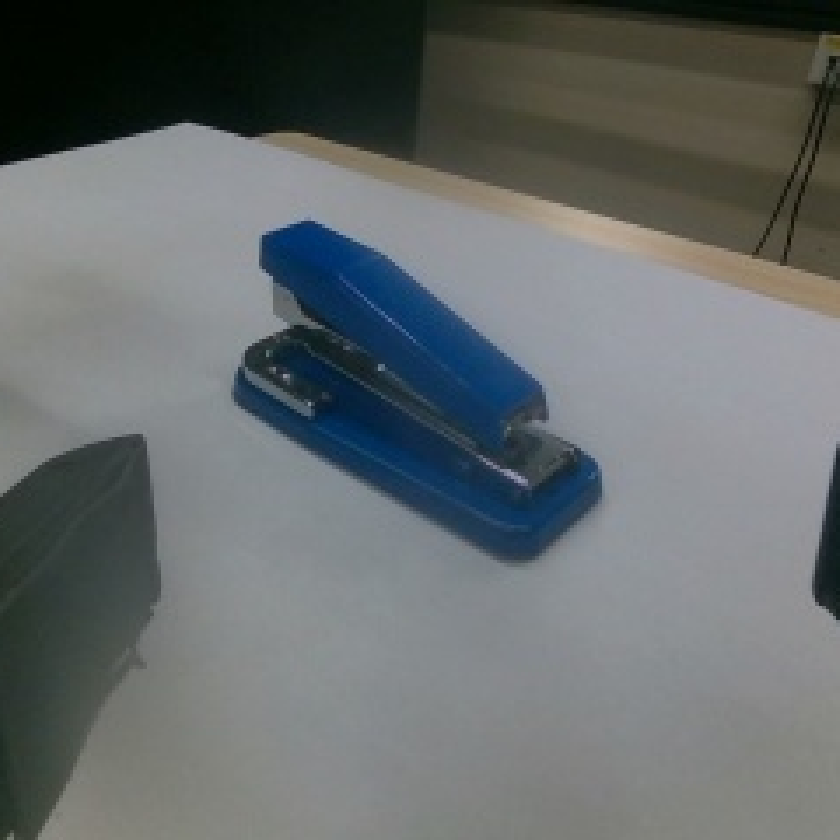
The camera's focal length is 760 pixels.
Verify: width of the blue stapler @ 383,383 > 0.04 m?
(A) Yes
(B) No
(A) Yes
